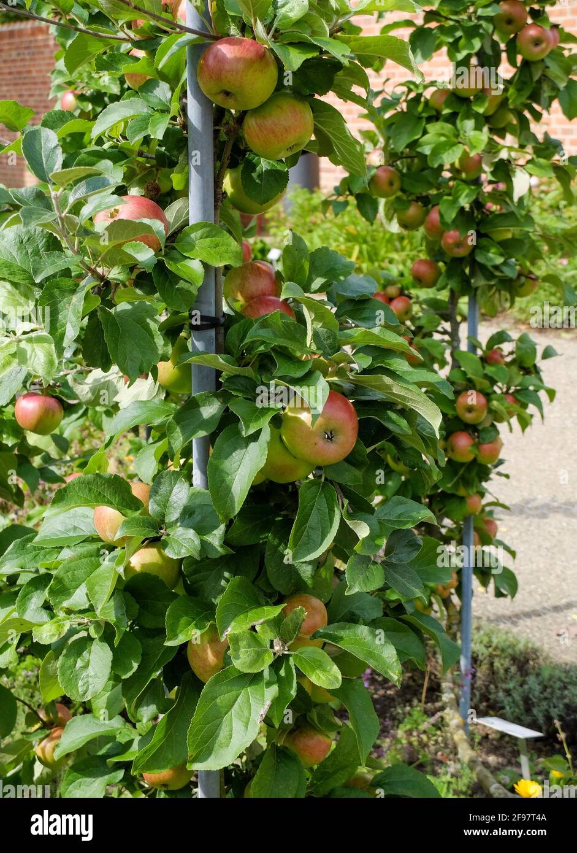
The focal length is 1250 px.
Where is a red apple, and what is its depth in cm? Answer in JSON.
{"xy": [237, 72], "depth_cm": 115.4}
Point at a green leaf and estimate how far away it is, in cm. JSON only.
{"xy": [229, 717], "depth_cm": 113.6}
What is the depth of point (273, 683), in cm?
115.3
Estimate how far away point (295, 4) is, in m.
1.142
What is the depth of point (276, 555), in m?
1.237
